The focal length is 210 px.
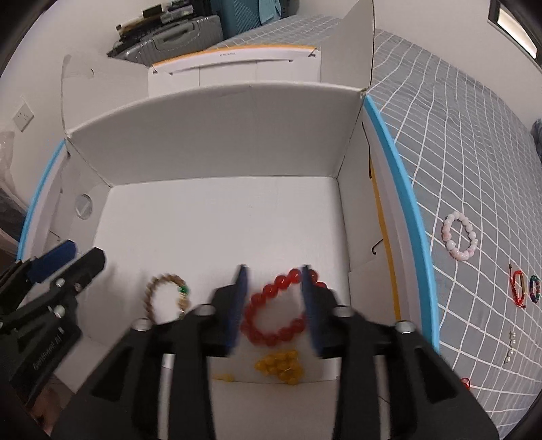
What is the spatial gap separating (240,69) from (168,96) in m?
0.24

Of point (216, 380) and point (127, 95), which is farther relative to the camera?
point (127, 95)

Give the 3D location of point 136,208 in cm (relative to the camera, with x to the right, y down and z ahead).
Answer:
(-18.1, -1.6, 22.6)

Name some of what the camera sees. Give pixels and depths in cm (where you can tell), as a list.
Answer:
- red bead bracelet [269,338]
- brown wooden bracelet [148,295]
- white cardboard box [216,135]: 18.3 cm
- pink bead bracelet [459,237]
- grey checked bedspread [457,152]
- red cord bracelet [518,288]

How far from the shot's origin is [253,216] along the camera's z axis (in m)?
0.22

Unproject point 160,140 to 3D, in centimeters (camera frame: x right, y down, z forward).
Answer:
(-12.1, -8.2, 18.1)

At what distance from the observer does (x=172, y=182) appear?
0.24 metres

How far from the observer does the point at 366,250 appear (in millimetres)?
153

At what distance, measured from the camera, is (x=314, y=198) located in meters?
0.23

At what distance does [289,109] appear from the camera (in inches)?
6.23

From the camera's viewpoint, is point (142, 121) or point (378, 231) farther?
point (142, 121)

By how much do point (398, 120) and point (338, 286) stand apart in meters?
0.34

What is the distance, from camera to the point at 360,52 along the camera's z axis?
135 mm

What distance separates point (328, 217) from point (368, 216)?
0.227 ft

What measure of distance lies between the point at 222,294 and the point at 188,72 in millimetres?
405

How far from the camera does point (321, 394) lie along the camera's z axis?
0.14 metres

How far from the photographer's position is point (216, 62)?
0.29 m

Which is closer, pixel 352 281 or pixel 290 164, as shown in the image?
pixel 352 281
